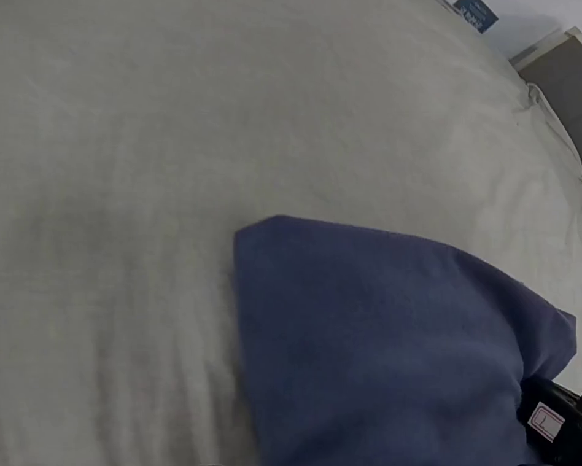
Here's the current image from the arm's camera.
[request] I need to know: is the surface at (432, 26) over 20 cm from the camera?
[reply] Yes
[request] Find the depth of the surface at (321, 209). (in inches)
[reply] Its depth is about 7 in.
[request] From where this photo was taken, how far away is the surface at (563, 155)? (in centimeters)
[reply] Estimated at 74 cm.
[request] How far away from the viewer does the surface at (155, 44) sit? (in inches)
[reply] Close to 7 in.
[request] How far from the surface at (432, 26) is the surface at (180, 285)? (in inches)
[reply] It's about 26 in.
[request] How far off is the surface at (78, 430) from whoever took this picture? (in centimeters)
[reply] The surface at (78, 430) sits about 8 cm away.
